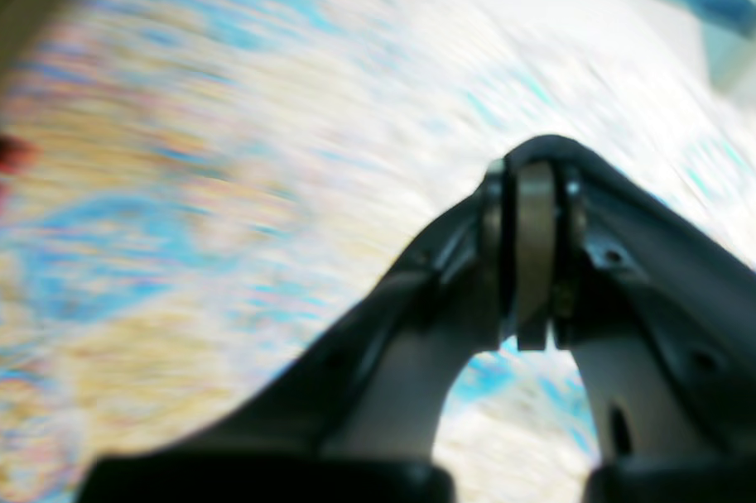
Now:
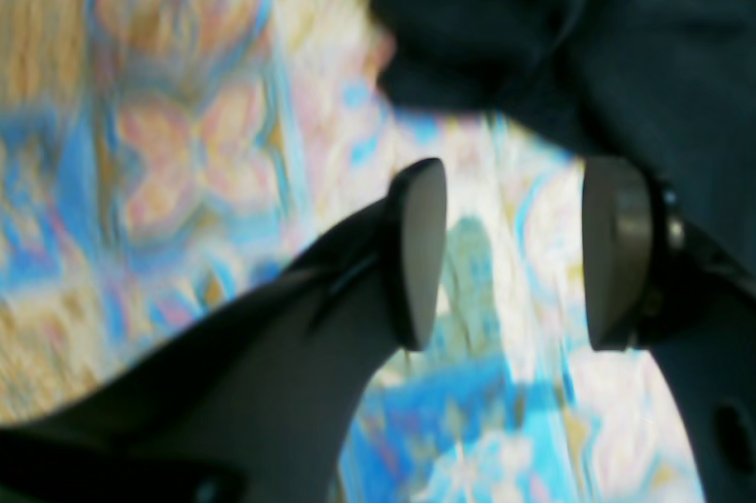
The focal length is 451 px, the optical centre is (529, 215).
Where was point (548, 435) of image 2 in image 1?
out of view
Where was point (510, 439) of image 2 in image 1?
out of view
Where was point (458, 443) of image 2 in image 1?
out of view
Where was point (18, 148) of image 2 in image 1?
out of view
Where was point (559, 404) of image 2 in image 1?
out of view
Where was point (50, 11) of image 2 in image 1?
out of view
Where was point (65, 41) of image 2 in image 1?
out of view
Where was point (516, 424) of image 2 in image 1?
out of view
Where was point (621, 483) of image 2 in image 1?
out of view
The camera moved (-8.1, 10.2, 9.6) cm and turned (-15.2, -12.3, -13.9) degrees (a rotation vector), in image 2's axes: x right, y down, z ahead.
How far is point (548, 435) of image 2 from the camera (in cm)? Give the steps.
In image 1: out of view, so can't triangulate
Depth ≈ 21.0 cm
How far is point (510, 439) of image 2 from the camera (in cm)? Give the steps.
In image 1: out of view, so can't triangulate
Depth ≈ 20.7 cm
